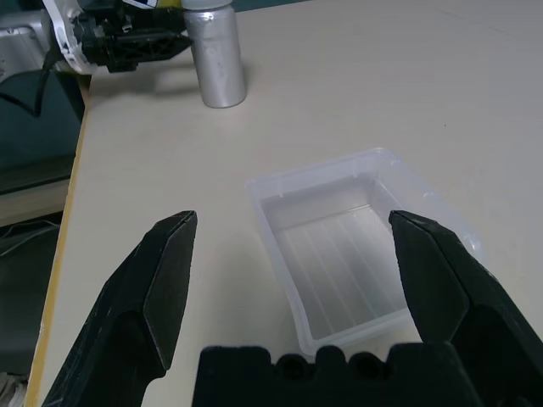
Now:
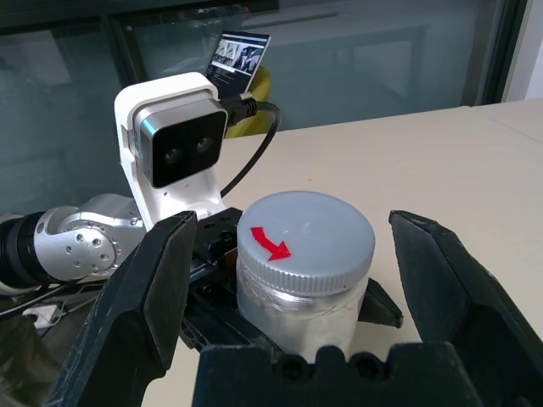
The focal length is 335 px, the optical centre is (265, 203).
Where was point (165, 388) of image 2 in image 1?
[150, 191]
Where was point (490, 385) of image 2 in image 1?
on the gripper
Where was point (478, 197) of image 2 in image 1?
[394, 48]
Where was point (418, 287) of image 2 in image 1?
on the gripper
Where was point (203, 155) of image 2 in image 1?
moved
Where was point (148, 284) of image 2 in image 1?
on the gripper
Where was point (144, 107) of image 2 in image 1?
out of view
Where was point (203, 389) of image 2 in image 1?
on the gripper
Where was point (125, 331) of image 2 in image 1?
on the gripper
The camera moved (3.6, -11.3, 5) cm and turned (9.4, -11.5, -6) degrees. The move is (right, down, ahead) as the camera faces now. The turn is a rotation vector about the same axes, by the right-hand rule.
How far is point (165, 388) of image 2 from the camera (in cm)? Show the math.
In image 1: (150, 191)
Lens distortion: small
Without the rotation = (150, 191) rotated by (-9.4, 11.5, 6) degrees = (220, 237)
Disparity in y = 237 - 388 = -151 px
Pixels from centre = 237 - 203 = 34 px
Depth = (focal length · move down - pixels from centre · move ahead) / disparity = (335 · (-11.3) - 34 · 5) / (-151) = (-3785.5 - 170) / (-151) = -3955.5 / (-151) = 26.2 cm
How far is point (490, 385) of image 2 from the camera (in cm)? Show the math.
In image 1: it moves with the camera, so can't triangulate
Depth by eye ≈ 7.2 cm
